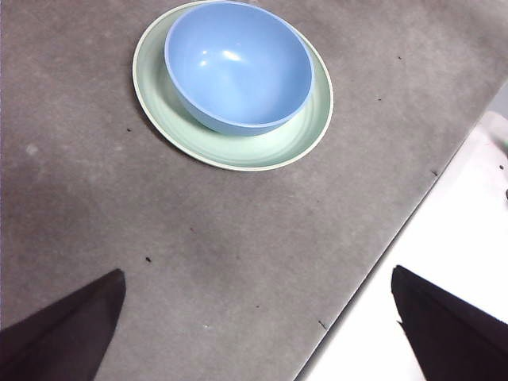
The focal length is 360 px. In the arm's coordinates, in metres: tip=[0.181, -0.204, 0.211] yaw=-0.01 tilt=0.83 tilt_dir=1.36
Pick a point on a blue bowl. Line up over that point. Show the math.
Blue bowl: at (239, 63)
Spot straight below the gripper: (212, 329)
Error right in the image ~ 0.012 m
Error up in the image ~ 0.263 m
Image right, in the arm's axes = (cos(yaw), sin(yaw)) = (cos(-0.01), sin(-0.01)) = (1.000, -0.010)
Image up, in the arm's axes = (-sin(yaw), cos(yaw)) = (0.010, 1.000)
Move = error right * image right + error up * image up = 0.012 * (1.000, -0.010) + 0.263 * (0.010, 1.000) = (0.015, 0.263) m
Goal = tip + move = (0.181, -0.204) + (0.015, 0.263) = (0.196, 0.059) m
Length of the move = sqrt(0.015**2 + 0.263**2) = 0.263 m
Lined up before moving (within 0.02 m)? 0.263 >= 0.02, so no
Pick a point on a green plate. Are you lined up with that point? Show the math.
Green plate: at (272, 150)
Spot straight below the gripper: (212, 329)
Error right in the image ~ 0.049 m
Error up in the image ~ 0.167 m
Image right, in the arm's axes = (cos(yaw), sin(yaw)) = (cos(-0.01), sin(-0.01)) = (1.000, -0.010)
Image up, in the arm's axes = (-sin(yaw), cos(yaw)) = (0.010, 1.000)
Move = error right * image right + error up * image up = 0.049 * (1.000, -0.010) + 0.167 * (0.010, 1.000) = (0.051, 0.167) m
Goal = tip + move = (0.181, -0.204) + (0.051, 0.167) = (0.232, -0.037) m
Length of the move = sqrt(0.051**2 + 0.167**2) = 0.175 m
Lined up (within 0.02 m)? 0.175 >= 0.02, so no
